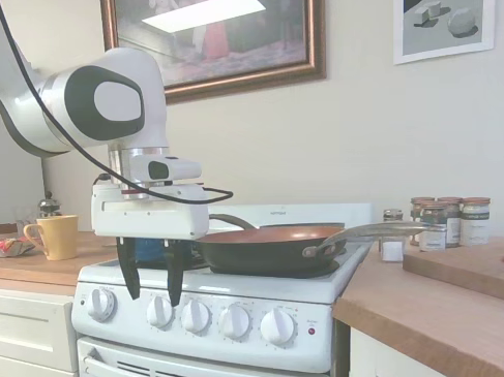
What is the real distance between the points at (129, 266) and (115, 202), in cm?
9.9
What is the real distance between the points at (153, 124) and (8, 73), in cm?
18.5
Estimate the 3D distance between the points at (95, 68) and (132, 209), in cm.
19.5
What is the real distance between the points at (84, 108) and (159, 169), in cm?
11.9
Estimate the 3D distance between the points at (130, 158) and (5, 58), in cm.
18.8
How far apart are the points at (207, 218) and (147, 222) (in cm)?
8.7
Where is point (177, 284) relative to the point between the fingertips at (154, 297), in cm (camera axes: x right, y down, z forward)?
3.7, -2.4, -3.1
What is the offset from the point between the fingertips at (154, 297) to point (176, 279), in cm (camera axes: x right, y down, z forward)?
3.5, -3.2, -3.6
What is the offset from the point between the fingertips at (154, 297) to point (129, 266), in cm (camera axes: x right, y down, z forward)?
-3.9, -4.6, 0.6
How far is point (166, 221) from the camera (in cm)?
55.6
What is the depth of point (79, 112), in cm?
45.5
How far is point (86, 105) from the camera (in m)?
0.46
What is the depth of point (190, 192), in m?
0.53
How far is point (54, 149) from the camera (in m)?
0.53
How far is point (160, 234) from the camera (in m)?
0.57
